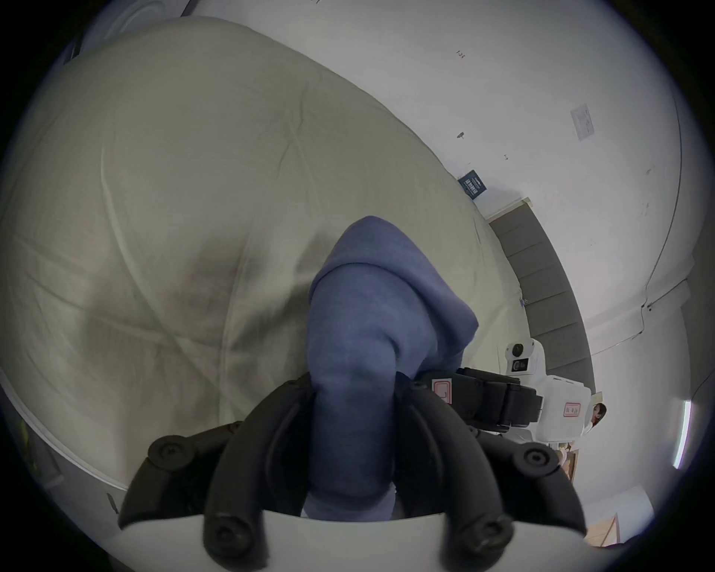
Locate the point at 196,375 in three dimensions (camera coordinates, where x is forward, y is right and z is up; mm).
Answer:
(87, -89, -49)

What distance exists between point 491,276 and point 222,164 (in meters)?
0.707

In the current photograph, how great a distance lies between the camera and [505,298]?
647 millimetres

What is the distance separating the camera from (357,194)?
24.9cm

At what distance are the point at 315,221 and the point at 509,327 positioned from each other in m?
0.704

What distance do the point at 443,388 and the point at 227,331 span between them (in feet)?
0.546

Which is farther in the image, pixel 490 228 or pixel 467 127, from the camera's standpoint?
pixel 490 228

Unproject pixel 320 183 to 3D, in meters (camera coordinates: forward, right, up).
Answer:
(0.211, -0.041, 0.113)

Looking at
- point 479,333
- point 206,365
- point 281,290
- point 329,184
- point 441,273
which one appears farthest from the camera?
point 479,333

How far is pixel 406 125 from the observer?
74.7 centimetres

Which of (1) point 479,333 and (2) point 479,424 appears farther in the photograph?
(1) point 479,333

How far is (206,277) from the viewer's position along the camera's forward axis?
110 millimetres

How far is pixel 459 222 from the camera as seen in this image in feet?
1.812

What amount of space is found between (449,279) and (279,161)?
12.22 inches

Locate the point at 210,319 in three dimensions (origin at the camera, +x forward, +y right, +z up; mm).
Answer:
(104, -87, -19)

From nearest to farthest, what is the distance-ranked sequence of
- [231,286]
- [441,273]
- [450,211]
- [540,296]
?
[231,286] → [441,273] → [450,211] → [540,296]

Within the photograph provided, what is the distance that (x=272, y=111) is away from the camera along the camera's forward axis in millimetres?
201

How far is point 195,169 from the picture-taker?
0.392ft

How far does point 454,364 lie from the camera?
0.164 meters

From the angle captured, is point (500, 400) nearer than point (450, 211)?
Yes

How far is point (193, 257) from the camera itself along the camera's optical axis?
10.8cm

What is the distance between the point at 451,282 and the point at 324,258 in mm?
257

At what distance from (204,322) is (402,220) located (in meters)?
0.282
